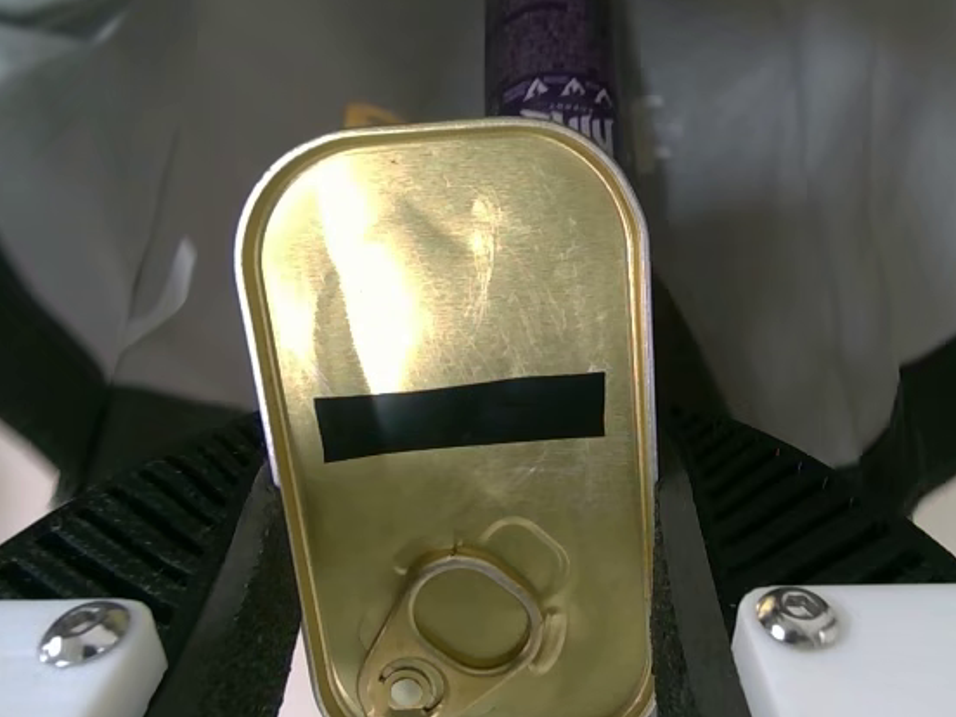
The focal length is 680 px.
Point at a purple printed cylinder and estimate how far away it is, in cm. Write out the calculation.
Position in the image: (549, 35)
Opposite edges: (485, 53), (612, 53)
Size in the image = 612 - 485 = 127 px
True size ~ 5.2 cm
Depth = focal length * true size / size in the image = 680 * 5.2 / 127 = 27.8 cm
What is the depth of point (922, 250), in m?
0.271
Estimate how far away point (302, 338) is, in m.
0.094
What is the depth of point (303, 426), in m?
0.096
